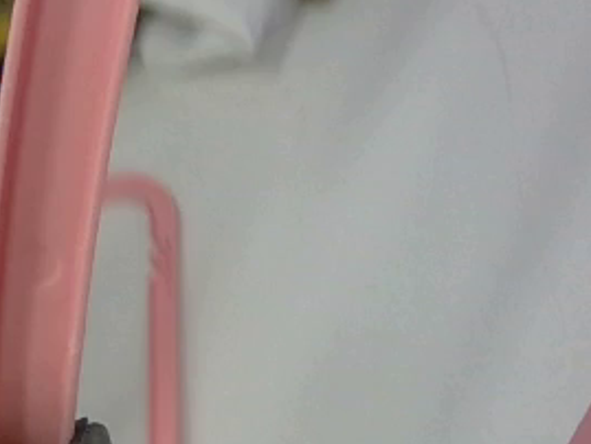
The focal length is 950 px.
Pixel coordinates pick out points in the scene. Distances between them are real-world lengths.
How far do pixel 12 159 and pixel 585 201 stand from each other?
1.479 ft

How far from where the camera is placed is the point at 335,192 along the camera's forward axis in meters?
0.56

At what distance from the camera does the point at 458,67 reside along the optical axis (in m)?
0.59

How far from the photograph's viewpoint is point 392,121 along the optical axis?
580mm

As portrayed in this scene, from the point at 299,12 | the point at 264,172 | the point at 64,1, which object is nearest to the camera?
the point at 64,1

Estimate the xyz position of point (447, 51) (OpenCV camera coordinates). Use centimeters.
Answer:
(8.1, -9.6, 60.0)

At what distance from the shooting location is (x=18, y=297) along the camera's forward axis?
12.2cm

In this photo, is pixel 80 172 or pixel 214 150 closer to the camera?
pixel 80 172

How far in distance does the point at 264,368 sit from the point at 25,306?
395mm

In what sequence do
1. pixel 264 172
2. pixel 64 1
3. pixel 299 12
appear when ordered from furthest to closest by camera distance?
1. pixel 299 12
2. pixel 264 172
3. pixel 64 1

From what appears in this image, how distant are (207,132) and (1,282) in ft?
1.58

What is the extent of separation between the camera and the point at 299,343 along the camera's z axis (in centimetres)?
51.5

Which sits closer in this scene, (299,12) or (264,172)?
(264,172)

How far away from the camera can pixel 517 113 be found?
56.9 cm

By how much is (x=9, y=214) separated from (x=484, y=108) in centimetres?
47.8

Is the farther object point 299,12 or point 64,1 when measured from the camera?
point 299,12

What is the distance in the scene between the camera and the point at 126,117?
2.027ft

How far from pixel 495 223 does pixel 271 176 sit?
124mm

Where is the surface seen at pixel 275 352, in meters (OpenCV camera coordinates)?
(-0.011, 0.069, 0.514)

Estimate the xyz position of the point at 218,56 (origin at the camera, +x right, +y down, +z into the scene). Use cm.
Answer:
(-4.9, -10.1, 60.3)

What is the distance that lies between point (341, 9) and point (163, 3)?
11.4 centimetres

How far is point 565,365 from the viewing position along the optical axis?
48.9 cm

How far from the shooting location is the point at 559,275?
514mm
